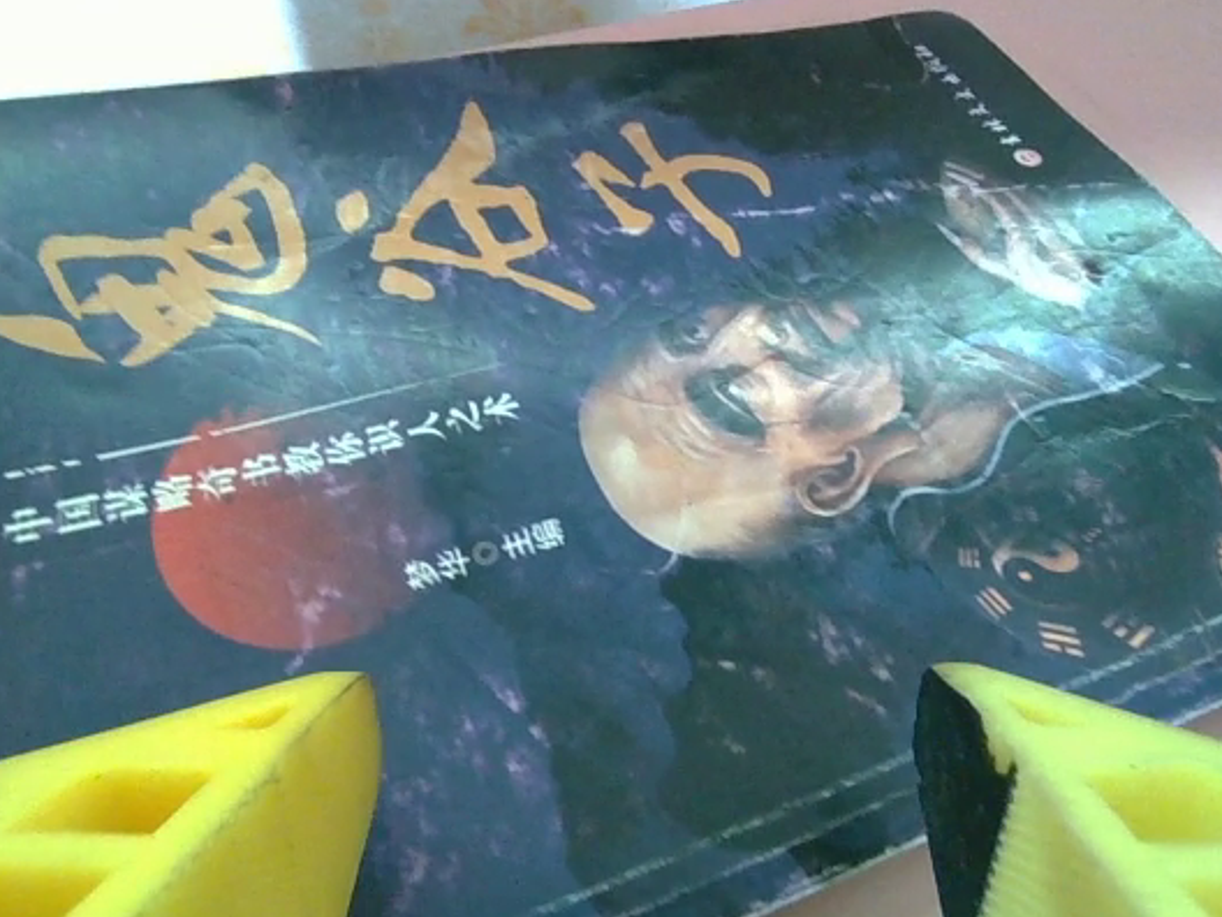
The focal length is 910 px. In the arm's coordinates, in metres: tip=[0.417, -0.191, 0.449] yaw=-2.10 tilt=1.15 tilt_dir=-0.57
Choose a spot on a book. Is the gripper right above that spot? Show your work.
Book: pixel (639, 399)
Where the gripper would land: (626, 761)
Error right in the image ≈ 0.002 m
Error up in the image ≈ 0.052 m
Image right, in the arm's axes = (cos(yaw), sin(yaw)) = (cos(-2.10), sin(-2.10)) = (-0.505, -0.863)
Image up, in the arm's axes = (-sin(yaw), cos(yaw)) = (0.863, -0.505)
Move = error right × image right + error up × image up = 0.002 × (-0.505, -0.863) + 0.052 × (0.863, -0.505) = (0.044, -0.028) m
Goal = tip + move = (0.417, -0.191) + (0.044, -0.028) = (0.461, -0.219) m
Distance to move = √(0.044² + (-0.028)²) = 0.052 m
Lined up (within 0.02 m)? 0.052 ≥ 0.02, so no
